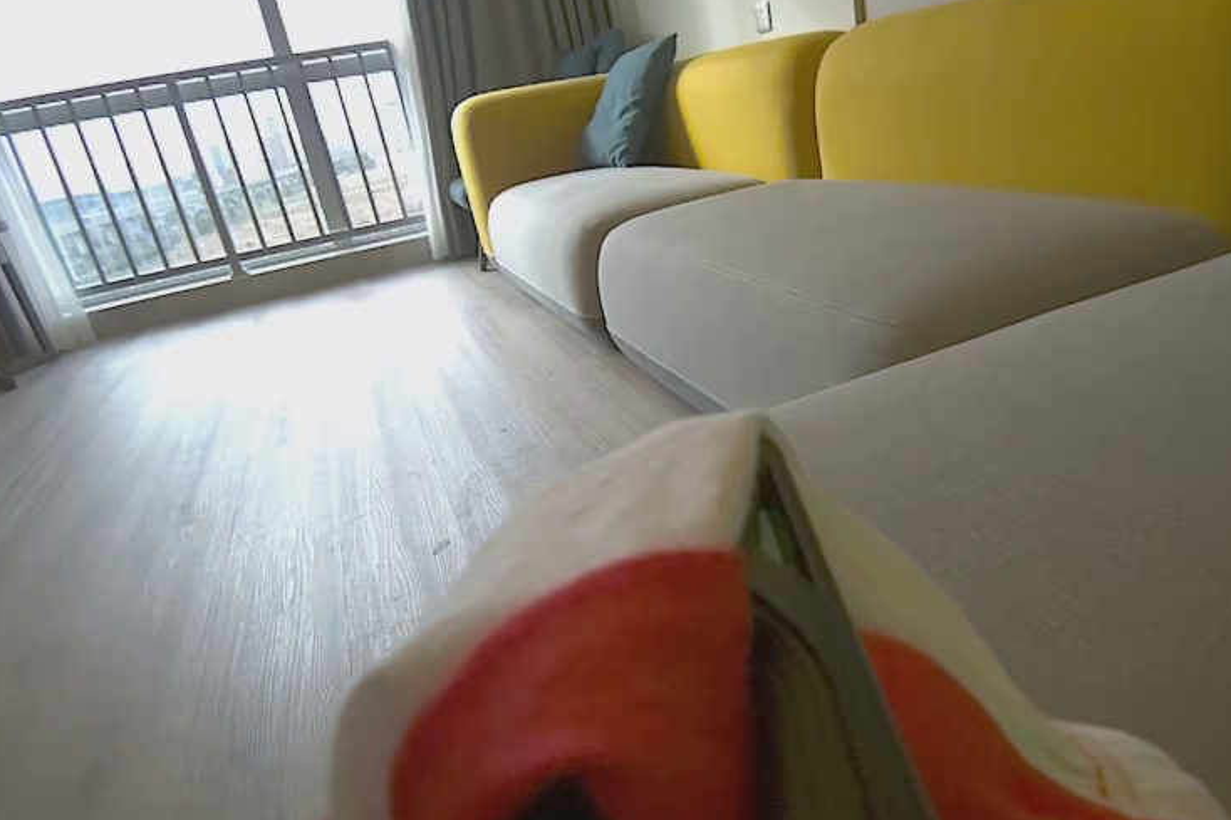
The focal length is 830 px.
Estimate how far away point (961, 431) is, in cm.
55.8
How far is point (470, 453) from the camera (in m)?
1.61
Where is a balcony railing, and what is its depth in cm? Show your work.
Pixel: (220, 170)
Endpoints: (193, 70), (230, 273)
Size in pixels = sqrt((230 - 193)^2 + (273 - 70)^2) = 206 px
Real size: about 86.1 cm
Distance = focal length * real size / size in pixels = 830 * 86.1 / 206 = 346.9 cm
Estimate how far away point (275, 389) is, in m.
2.24
